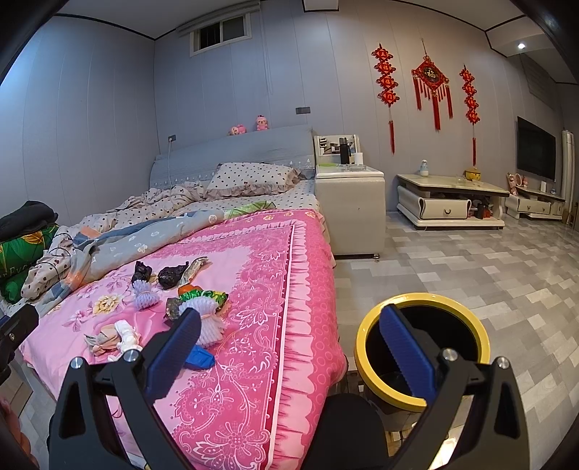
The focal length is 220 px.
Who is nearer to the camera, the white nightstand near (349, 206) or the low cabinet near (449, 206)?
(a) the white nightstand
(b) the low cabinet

a

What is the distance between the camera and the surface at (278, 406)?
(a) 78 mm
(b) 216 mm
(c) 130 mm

b

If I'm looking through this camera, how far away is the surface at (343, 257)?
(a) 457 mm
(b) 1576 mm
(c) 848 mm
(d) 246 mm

b

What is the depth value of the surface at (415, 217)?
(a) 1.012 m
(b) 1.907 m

b

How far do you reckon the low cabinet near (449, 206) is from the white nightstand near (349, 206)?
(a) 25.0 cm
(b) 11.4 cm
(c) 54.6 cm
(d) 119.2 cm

d

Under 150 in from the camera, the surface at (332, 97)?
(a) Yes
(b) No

a

